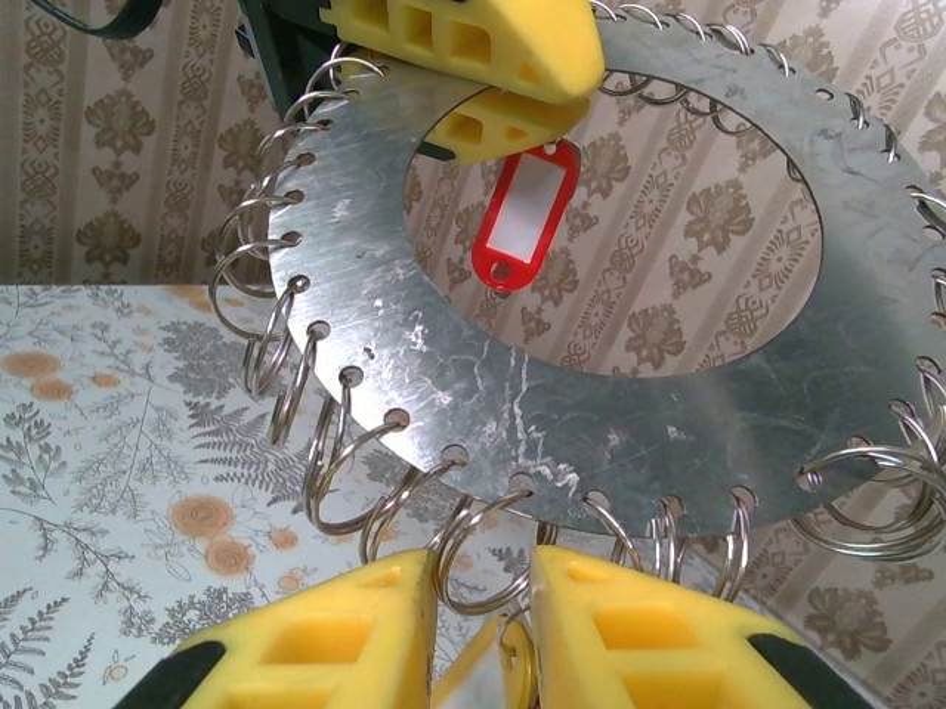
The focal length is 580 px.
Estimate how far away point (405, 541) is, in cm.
44.5
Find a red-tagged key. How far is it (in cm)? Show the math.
Pixel: (521, 211)
Edge pixels: (491, 198), (557, 226)
Span in pixels = √((557 - 491)² + (226 - 198)²) = 72 px
Real span ≈ 2.2 cm
Depth = focal length · real span / span in pixels = 580 · 2.2 / 72 = 17.7 cm
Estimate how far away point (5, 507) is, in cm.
35.0
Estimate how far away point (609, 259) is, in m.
0.64
